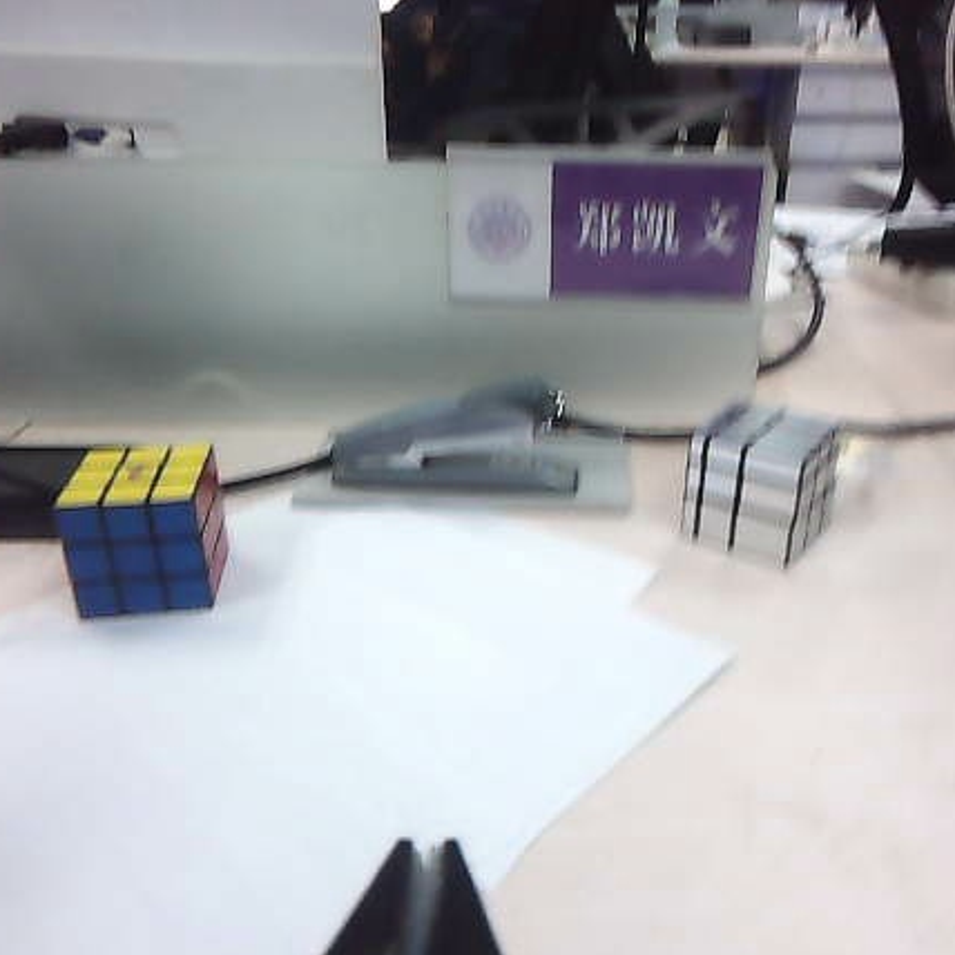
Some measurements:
Measuring horizontal pixel position from the image's left edge, is the colourful cube seen at 141,507 nearer to that edge than the grey stapler? yes
In a mirrored copy of the camera image, which side of the grey stapler would the colourful cube seen at 141,507 appear on: right or left? right
